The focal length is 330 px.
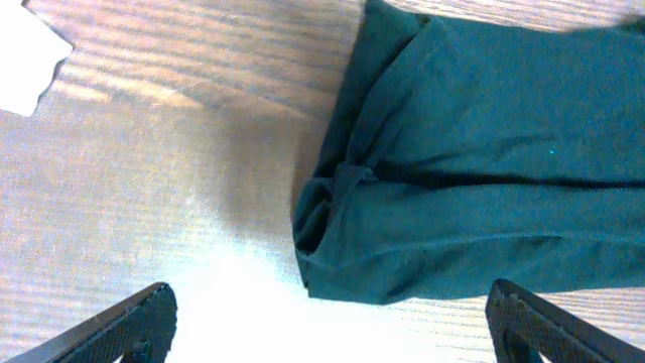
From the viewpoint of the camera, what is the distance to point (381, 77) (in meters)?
0.23

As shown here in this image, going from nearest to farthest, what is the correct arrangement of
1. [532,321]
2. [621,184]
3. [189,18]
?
1. [532,321]
2. [189,18]
3. [621,184]

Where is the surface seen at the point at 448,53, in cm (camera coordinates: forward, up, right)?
(24.1, 9.5, 9.1)

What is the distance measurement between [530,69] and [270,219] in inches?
8.89

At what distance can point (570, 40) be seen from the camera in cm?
25.6

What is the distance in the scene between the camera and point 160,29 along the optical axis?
0.732 ft

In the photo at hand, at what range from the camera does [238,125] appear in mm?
223

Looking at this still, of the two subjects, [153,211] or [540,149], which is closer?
[153,211]

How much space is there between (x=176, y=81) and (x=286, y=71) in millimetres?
75

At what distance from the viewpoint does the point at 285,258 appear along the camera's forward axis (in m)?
0.22

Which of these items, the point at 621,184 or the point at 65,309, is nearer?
the point at 65,309

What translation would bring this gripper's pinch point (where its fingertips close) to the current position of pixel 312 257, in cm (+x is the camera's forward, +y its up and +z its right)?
(11.4, -1.5, -0.7)

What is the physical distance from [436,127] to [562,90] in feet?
0.36

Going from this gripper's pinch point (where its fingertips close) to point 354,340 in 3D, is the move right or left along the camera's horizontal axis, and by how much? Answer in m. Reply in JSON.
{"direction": "right", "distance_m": 0.020}

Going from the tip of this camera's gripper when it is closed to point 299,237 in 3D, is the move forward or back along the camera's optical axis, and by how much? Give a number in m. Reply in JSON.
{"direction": "forward", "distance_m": 0.119}

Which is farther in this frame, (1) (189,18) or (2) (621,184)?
(2) (621,184)

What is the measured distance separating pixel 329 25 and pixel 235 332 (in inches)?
8.67

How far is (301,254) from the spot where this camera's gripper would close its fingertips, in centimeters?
11.6

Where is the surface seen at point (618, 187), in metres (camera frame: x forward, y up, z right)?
(0.248, -0.004, 0.225)

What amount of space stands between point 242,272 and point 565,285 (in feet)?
0.75

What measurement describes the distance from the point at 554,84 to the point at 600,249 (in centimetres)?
12.8

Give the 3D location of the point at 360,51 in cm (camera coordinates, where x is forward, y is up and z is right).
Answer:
(23.6, 9.4, 2.5)

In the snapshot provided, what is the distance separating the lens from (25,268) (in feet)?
0.65

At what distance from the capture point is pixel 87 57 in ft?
0.71

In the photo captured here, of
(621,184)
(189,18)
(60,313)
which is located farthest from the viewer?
(621,184)

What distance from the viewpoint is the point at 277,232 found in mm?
218

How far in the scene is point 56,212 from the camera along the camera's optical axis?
204 millimetres
